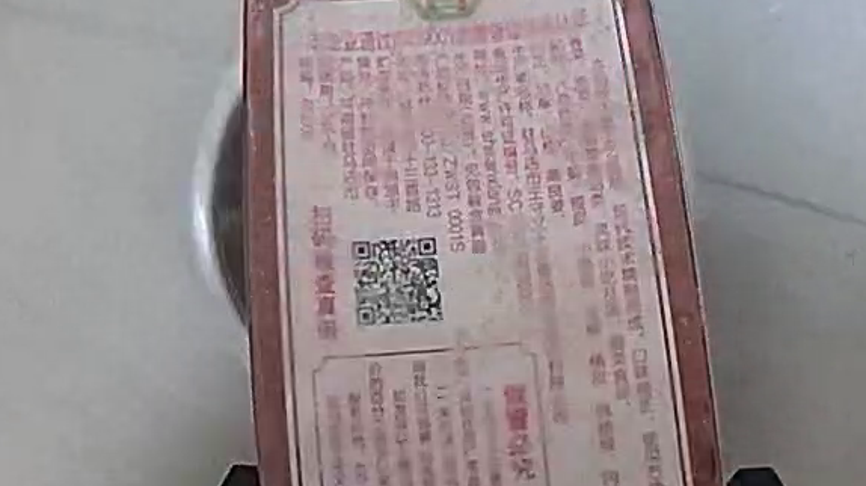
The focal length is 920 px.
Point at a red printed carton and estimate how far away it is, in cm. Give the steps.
Position in the image: (486, 334)
Endpoints: (249, 336), (699, 290)
Apparent size = √((699 − 249)² + (336 − 290)²) = 452 px
Physical size ≈ 5.8 cm
Depth = focal length × physical size ÷ apparent size = 920 × 5.8 ÷ 452 = 11.8 cm
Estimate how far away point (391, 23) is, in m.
0.124
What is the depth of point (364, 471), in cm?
11.1
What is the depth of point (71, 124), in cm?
63.8
